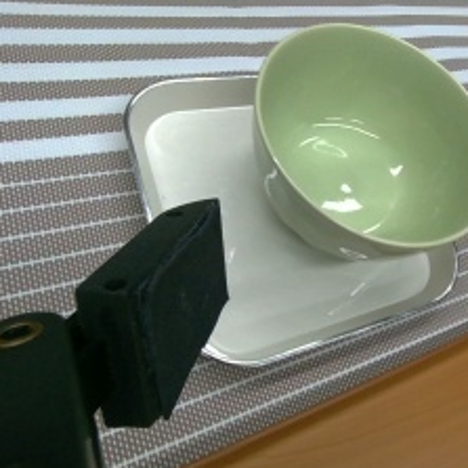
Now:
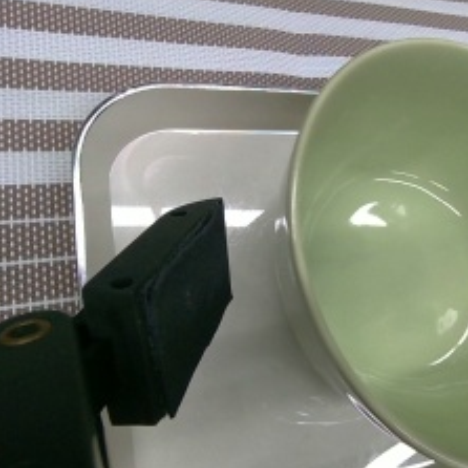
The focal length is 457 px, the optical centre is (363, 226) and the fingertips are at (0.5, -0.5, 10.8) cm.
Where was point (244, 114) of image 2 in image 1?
[221, 96]
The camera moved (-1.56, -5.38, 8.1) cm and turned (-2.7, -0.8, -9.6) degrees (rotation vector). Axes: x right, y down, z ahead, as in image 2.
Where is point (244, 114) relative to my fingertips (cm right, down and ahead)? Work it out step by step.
In image 1: (221, 96)
Lens distortion: small
With the camera's turn undone = (221, 96) rotated by (2.7, 0.8, 9.6) degrees = (251, 51)
Parallax in y = 51 − 114 = -63 px
Pixels from centre = 51 − 226 = -175 px
Depth = (focal length × move down − pixels from centre × move ahead) / parallax = (457 × (-5.38) − (-175) × 8.1) / (-63) = (-2458.66 − (-1417.5)) / (-63) = -1041.16 / (-63) = 16.5 cm
Right of the camera = (x − centre x) × depth / focal length = (244 − 363) × 16.5 / 457 = -4.3 cm
Down from the camera = (y − centre y) × depth / focal length = (114 − 226) × 16.5 / 457 = -4.0 cm
From the fingertips = (right, down, depth) − fingertips = (-4.3, -4.0, 16.5) − (0.5, -0.5, 10.8) = (-4.8, -3.5, 5.7) cm
Between the fingers? no
